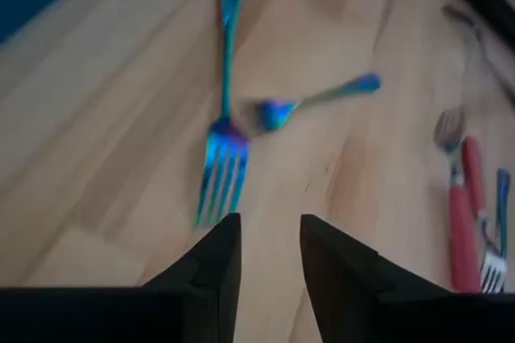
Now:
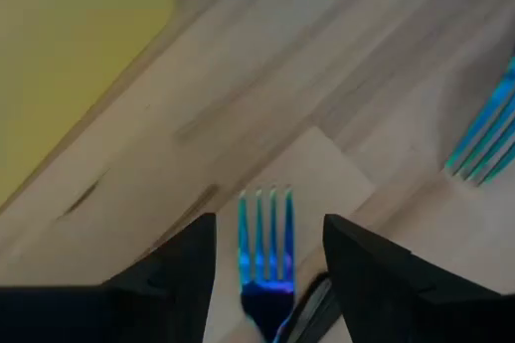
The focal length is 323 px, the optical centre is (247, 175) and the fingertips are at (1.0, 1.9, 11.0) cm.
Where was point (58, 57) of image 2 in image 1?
out of view
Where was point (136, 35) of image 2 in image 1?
out of view
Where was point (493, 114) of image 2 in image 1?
[212, 177]
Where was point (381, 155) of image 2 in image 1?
[144, 230]
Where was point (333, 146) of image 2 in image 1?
[96, 237]
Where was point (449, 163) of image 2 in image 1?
[200, 221]
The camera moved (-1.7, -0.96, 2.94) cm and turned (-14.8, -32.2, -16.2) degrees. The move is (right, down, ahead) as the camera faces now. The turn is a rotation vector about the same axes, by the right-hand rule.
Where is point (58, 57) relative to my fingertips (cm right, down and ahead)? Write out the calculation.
Same point in image 1: out of view, so can't triangulate
Depth by eye ≈ 15.0 cm
Right of the camera ≈ -8.9 cm
Down from the camera ≈ -5.6 cm
Offset = (right, down, depth) - fingertips = (-8.9, -5.6, 15.0) - (1.0, 1.9, 11.0) = (-9.9, -7.5, 4.0) cm
Would closing now pinch that exact spot? no
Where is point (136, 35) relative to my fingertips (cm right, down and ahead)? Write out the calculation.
Same point in image 1: out of view, so can't triangulate
Depth by eye ≈ 15.0 cm
Right of the camera = (x - centre x) * depth / focal length = (136 - 247) * 15.0 / 323 = -5.2 cm
Down from the camera = (y - centre y) * depth / focal length = (35 - 175) * 15.0 / 323 = -6.5 cm
Offset = (right, down, depth) - fingertips = (-5.2, -6.5, 15.0) - (1.0, 1.9, 11.0) = (-6.2, -8.4, 4.0) cm
Would closing now pinch that exact spot? no
